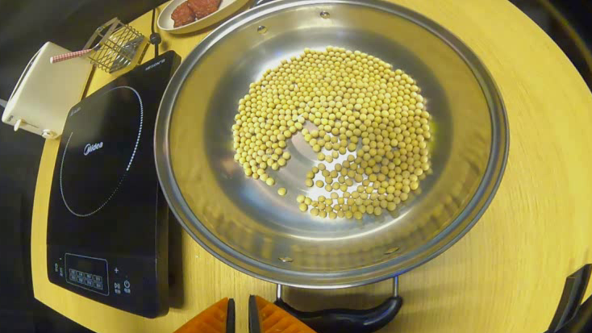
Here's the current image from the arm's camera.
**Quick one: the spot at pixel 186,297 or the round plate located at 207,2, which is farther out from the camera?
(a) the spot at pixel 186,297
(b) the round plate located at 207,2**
(b)

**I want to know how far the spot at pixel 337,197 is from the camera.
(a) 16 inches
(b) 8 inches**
(b)

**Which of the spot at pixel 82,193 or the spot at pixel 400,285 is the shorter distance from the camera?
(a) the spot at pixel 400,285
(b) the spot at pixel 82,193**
(a)

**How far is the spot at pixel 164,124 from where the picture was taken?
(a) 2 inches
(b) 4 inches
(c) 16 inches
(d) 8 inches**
(d)

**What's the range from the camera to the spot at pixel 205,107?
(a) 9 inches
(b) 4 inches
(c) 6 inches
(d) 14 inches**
(a)

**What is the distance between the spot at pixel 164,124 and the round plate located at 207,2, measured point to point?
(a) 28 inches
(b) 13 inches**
(b)

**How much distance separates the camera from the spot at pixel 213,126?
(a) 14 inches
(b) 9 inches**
(b)

